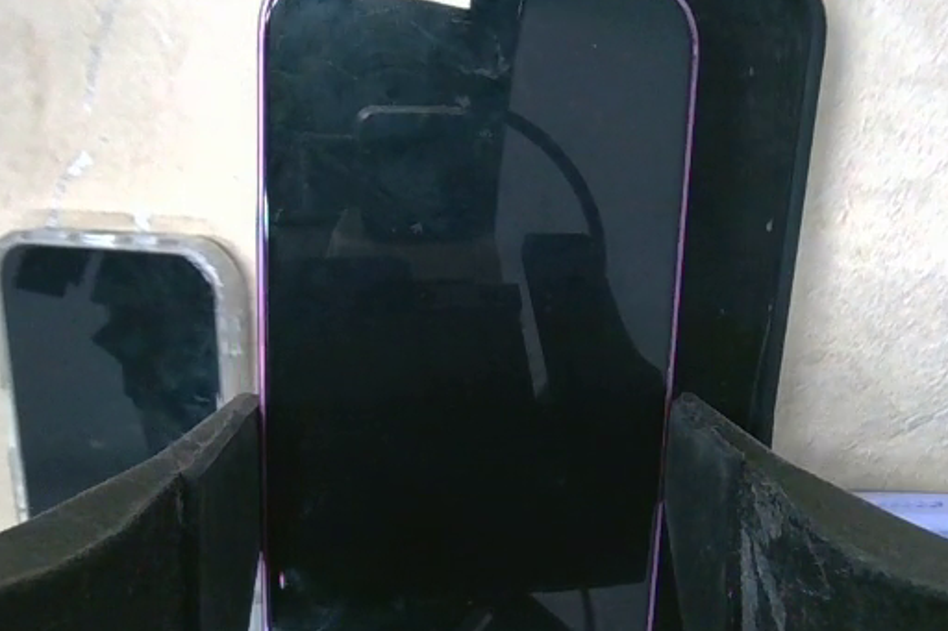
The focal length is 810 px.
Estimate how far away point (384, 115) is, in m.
0.13
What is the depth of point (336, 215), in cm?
13.6
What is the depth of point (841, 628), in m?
0.08
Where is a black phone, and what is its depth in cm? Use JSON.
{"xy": [476, 84], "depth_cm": 13.2}
